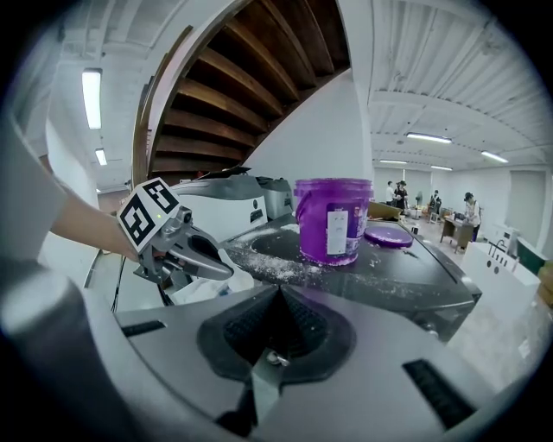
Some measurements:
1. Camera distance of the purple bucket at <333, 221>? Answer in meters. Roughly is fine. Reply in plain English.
The camera is separated from the purple bucket at <333, 221> by 0.22m.
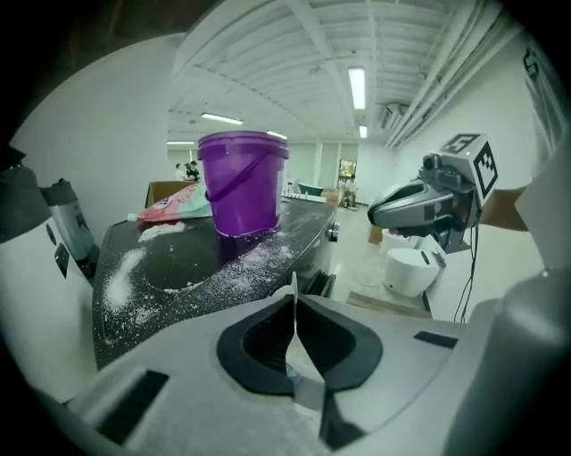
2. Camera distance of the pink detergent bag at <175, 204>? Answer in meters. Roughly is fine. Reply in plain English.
The camera is separated from the pink detergent bag at <175, 204> by 0.27m.
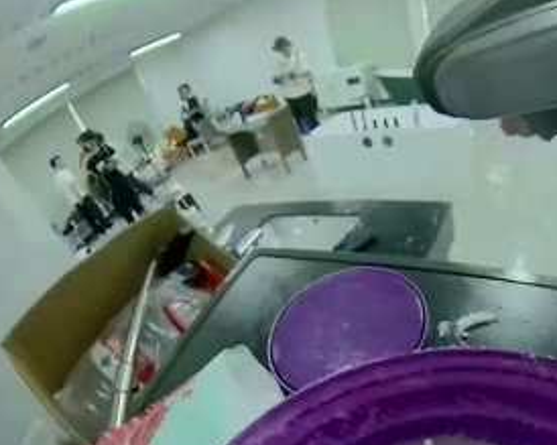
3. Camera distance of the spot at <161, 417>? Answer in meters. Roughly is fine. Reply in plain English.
The camera is separated from the spot at <161, 417> by 0.22m.
